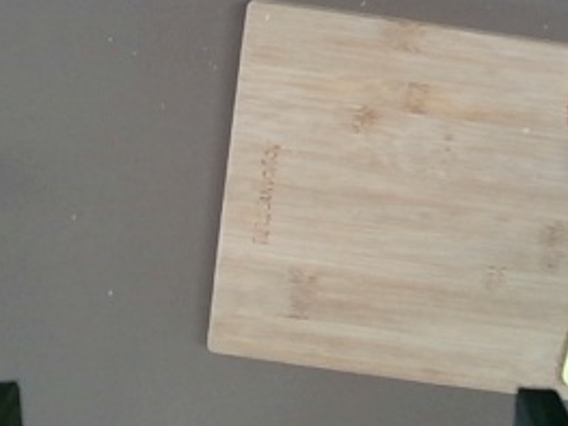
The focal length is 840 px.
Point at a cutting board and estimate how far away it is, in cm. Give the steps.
Position in the image: (415, 187)
Edges: (464, 386), (513, 37)
Apparent size = √((513 − 464)² + (386 − 37)²) = 352 px
Actual size ≈ 23.9 cm
Depth = focal length × actual size ÷ apparent size = 840 × 23.9 ÷ 352 = 57.0 cm
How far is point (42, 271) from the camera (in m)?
0.566
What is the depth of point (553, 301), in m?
0.549
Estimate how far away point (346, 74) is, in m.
0.515
